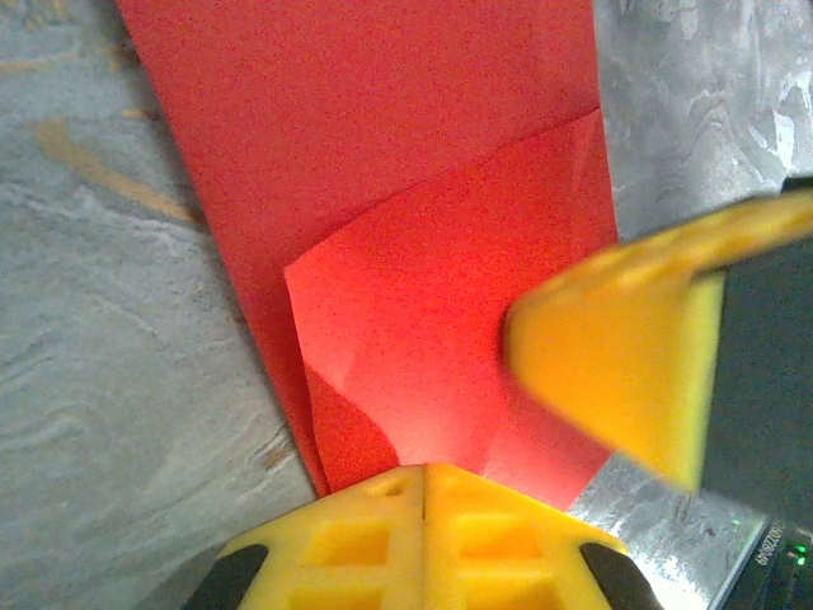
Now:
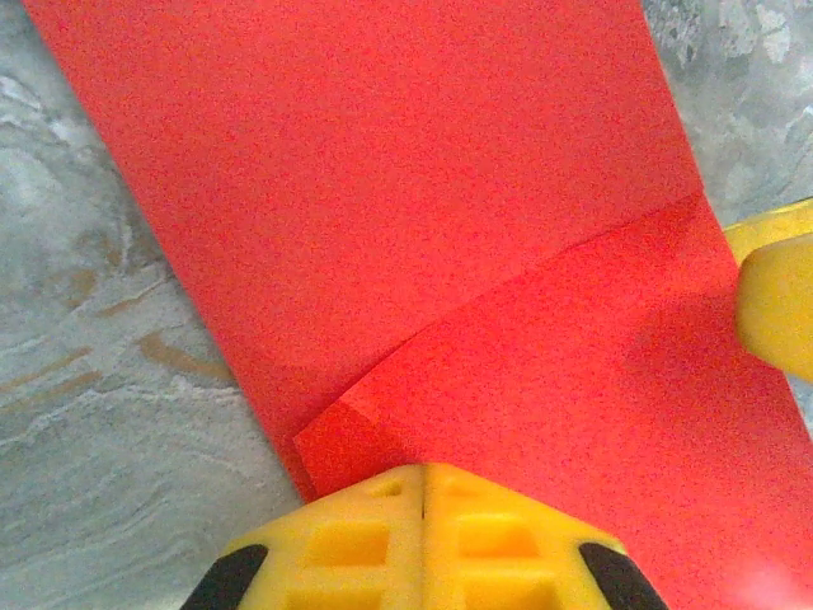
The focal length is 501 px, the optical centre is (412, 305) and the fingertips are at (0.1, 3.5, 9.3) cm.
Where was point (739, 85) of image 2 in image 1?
[661, 49]
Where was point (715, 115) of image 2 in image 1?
[643, 69]
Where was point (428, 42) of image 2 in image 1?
out of view
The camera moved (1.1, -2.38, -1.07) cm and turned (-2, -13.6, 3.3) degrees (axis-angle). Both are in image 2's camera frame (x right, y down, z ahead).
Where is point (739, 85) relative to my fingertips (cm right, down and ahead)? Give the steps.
Match in image 1: (661, 49)
Lens distortion: small
Without the rotation = (661, 49) rotated by (2, 13.6, -3.3) degrees = (821, -39)
Shift in y = -39 - 85 = -124 px
Pixels from centre = -39 - 305 = -344 px
Depth = (focal length * move down - pixels from centre * move ahead) / shift = (501 * (-2.38) - (-344) * (-1.07)) / (-124) = (-1192.38 - 368.08) / (-124) = -1560.46 / (-124) = 12.6 cm
Right of the camera: about 8.4 cm
Down from the camera: about -5.6 cm
Offset = (right, down, depth) - fingertips = (8.4, -5.6, 12.6) - (0.1, 3.5, 9.3) = (8.3, -9.1, 3.3) cm
If I closed now, would that point be between the fingertips? no
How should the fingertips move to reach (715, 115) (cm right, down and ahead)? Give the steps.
Match in image 1: (643, 69)
Lens distortion: small
Without the rotation = (643, 69) rotated by (2, 13.6, -3.3) degrees = (797, -11)
Shift in y = -11 - 115 = -126 px
Pixels from centre = -11 - 305 = -316 px
Depth = (focal length * move down - pixels from centre * move ahead) / shift = (501 * (-2.38) - (-316) * (-1.07)) / (-126) = (-1192.38 - 338.12) / (-126) = -1530.5 / (-126) = 12.1 cm
Right of the camera = (x - centre x) * depth / focal length = (715 - 412) * 12.1 / 501 = 7.3 cm
Down from the camera = (y - centre y) * depth / focal length = (115 - 305) * 12.1 / 501 = -4.6 cm
Offset = (right, down, depth) - fingertips = (7.3, -4.6, 12.1) - (0.1, 3.5, 9.3) = (7.2, -8.1, 2.8) cm
If I closed now, would that point be between the fingertips? no
